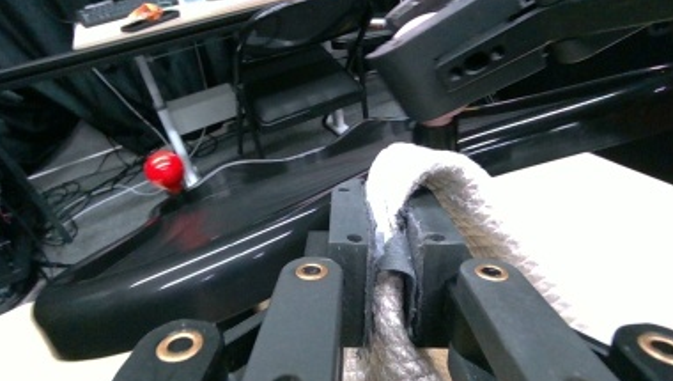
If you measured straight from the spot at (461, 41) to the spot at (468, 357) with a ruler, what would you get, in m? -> 0.072m.
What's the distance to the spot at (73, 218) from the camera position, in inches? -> 66.3in.
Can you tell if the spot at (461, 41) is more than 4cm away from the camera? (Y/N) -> Y.
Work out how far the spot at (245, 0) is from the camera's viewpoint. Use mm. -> 1125mm.
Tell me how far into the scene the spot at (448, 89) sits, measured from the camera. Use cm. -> 10.1cm.
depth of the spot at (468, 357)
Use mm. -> 67mm.
